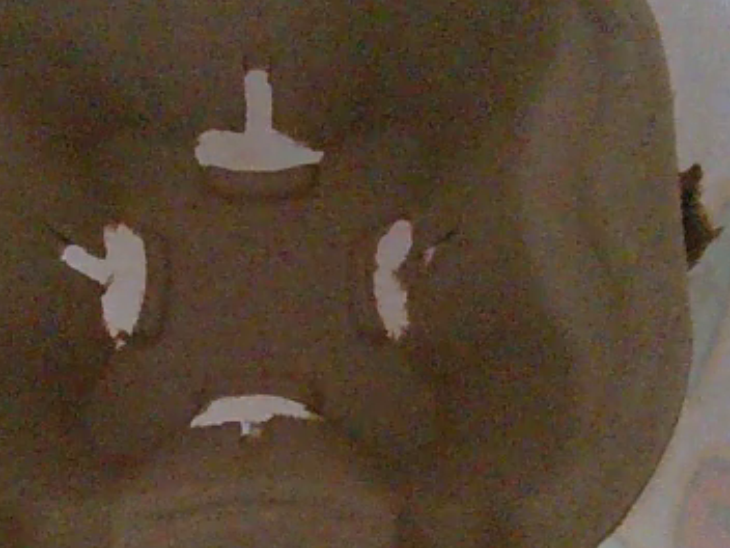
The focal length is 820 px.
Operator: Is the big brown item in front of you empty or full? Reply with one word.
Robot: Empty
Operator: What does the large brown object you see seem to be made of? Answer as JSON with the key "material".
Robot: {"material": "molded paper pulp"}
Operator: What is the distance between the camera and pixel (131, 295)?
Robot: 0.129 m.
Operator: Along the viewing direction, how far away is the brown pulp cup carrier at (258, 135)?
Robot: 0.136 m.
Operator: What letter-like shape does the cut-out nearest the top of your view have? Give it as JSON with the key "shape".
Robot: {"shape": "upside-down T"}
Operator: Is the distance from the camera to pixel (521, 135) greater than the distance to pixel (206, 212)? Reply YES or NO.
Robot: NO.
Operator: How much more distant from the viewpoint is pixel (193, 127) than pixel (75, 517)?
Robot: 0.046 m.
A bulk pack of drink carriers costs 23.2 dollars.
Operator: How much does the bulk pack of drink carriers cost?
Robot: The bulk pack costs 23.2 dollars.
